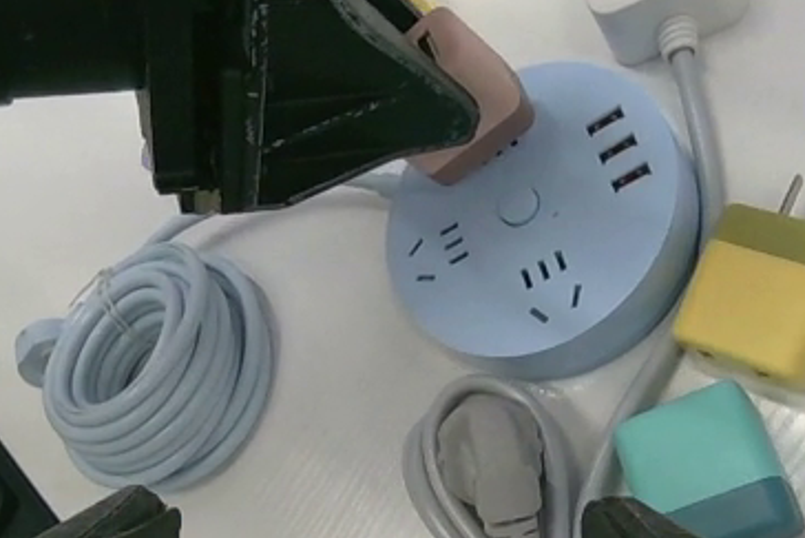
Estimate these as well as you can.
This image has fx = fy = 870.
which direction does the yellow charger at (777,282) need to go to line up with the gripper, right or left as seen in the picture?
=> Left
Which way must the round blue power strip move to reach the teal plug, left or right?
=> Right
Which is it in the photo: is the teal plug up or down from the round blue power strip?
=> Down
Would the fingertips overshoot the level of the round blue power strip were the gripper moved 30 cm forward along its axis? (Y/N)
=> Y
